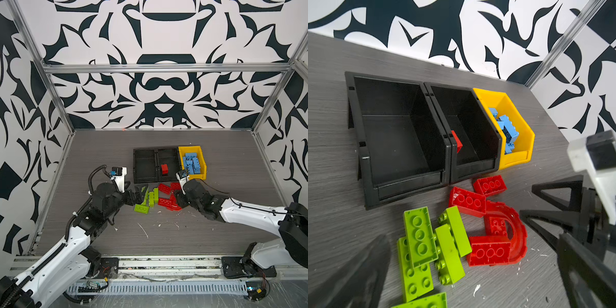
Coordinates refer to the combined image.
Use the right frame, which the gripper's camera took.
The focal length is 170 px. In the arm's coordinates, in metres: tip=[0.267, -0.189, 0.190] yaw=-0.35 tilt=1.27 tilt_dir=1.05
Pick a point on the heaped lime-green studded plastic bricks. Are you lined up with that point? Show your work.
Heaped lime-green studded plastic bricks: pixel (432, 247)
Where the gripper would land if lowered straight down: (405, 287)
Error right in the picture ≈ 0.023 m
Error up in the picture ≈ 0.038 m
Picture right, in the arm's axes = (cos(yaw), sin(yaw)) = (cos(-0.35), sin(-0.35)) = (0.939, -0.343)
Picture up, in the arm's axes = (-sin(yaw), cos(yaw)) = (0.343, 0.939)
Move = error right × picture right + error up × picture up = 0.023 × (0.939, -0.343) + 0.038 × (0.343, 0.939) = (0.035, 0.028) m
Goal = tip + move = (0.267, -0.189) + (0.035, 0.028) = (0.302, -0.161) m
Distance to move = √(0.035² + 0.028²) = 0.045 m
Lined up (within 0.02 m)? 0.045 ≥ 0.02, so no
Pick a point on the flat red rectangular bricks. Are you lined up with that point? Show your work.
Flat red rectangular bricks: pixel (467, 200)
Where the gripper would land if lowered straight down: (405, 287)
Error right in the picture ≈ 0.079 m
Error up in the picture ≈ 0.120 m
Picture right, in the arm's axes = (cos(yaw), sin(yaw)) = (cos(-0.35), sin(-0.35)) = (0.939, -0.343)
Picture up, in the arm's axes = (-sin(yaw), cos(yaw)) = (0.343, 0.939)
Move = error right × picture right + error up × picture up = 0.079 × (0.939, -0.343) + 0.120 × (0.343, 0.939) = (0.115, 0.086) m
Goal = tip + move = (0.267, -0.189) + (0.115, 0.086) = (0.382, -0.103) m
Distance to move = √(0.115² + 0.086²) = 0.144 m
Lined up (within 0.02 m)? 0.144 ≥ 0.02, so no
